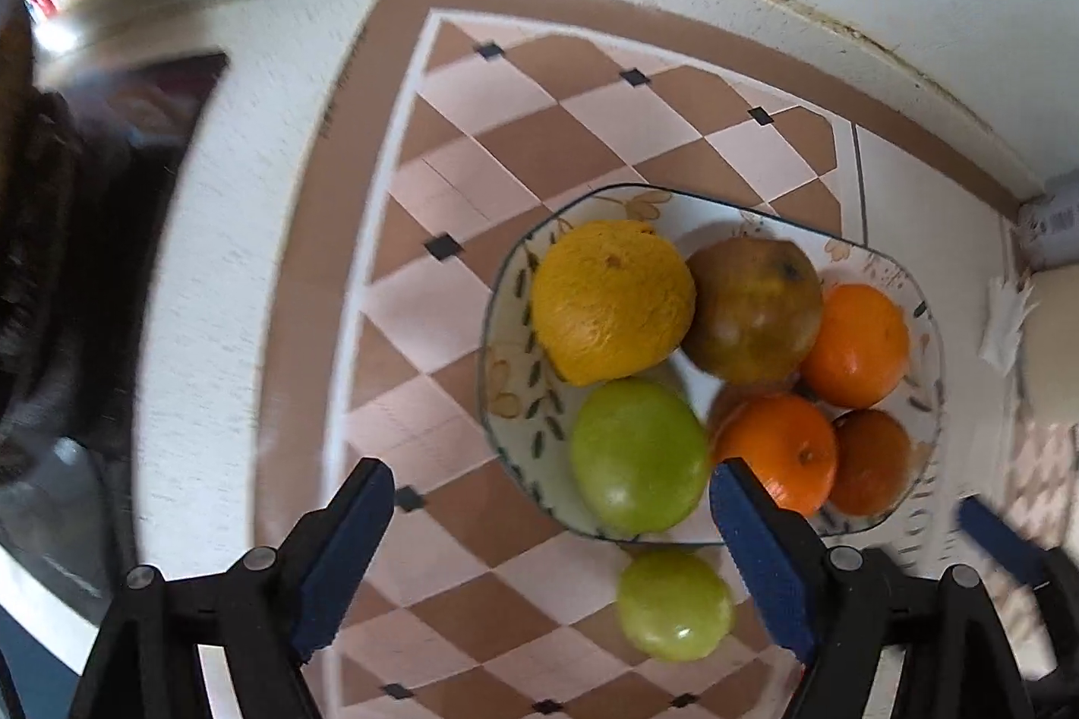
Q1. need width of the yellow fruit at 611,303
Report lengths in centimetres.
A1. Just about 5.9 centimetres.

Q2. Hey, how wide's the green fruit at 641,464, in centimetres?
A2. Close to 5.1 centimetres.

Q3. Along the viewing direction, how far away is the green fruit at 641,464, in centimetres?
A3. Roughly 15.8 centimetres.

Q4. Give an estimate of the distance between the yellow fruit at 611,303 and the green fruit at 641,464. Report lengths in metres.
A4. About 0.058 metres.

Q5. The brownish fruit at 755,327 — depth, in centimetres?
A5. Estimated at 15.8 centimetres.

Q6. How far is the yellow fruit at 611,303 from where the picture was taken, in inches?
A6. The camera is 5.9 inches from the yellow fruit at 611,303.

